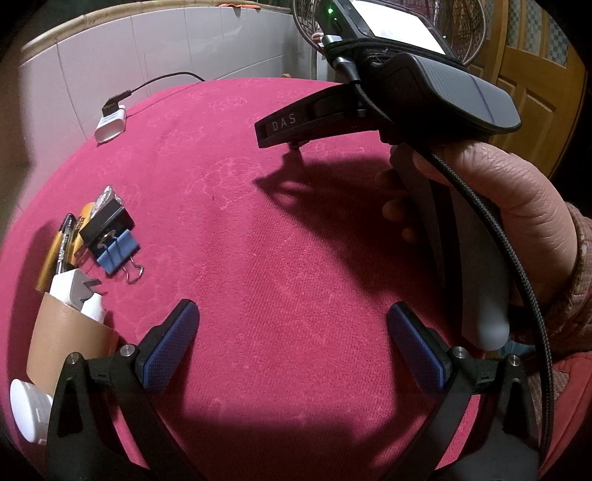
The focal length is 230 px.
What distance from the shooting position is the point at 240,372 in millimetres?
95

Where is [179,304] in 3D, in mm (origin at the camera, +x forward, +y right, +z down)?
(100, -56, 30)

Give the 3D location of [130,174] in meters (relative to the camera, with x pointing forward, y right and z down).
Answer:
(0.187, -0.171, -0.072)

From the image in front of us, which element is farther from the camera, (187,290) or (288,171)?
(288,171)

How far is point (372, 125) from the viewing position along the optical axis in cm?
9.5

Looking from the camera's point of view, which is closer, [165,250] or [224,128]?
[165,250]

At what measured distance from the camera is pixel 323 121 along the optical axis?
0.096 m

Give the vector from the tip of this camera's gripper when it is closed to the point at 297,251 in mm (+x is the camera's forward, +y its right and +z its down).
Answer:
(5, 3, -30)

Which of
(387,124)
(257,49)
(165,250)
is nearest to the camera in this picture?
(387,124)

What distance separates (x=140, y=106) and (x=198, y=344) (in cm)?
49.5

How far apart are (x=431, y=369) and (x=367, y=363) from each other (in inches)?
1.56

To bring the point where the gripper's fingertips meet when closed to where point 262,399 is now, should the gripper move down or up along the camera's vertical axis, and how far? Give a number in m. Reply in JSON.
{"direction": "down", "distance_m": 0.038}

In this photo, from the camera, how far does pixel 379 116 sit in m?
0.072

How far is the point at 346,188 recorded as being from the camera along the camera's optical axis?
0.166 meters

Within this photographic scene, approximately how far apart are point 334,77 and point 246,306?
2095mm

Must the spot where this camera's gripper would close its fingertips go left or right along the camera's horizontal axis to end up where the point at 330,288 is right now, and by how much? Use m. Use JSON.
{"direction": "right", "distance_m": 0.021}

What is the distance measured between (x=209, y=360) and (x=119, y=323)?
0.213 feet

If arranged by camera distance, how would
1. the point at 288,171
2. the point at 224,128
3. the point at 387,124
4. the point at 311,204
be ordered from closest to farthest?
the point at 387,124
the point at 311,204
the point at 288,171
the point at 224,128

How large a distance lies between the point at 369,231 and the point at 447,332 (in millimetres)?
82

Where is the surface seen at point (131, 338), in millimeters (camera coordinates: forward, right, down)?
(99, -93, 55)

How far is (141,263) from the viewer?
0.128 meters

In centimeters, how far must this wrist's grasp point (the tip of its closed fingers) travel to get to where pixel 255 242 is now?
4.3

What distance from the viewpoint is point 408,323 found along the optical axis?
88mm

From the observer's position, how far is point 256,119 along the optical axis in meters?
0.238

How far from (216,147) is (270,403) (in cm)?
21.6

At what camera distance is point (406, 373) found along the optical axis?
93 millimetres

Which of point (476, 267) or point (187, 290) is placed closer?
point (476, 267)
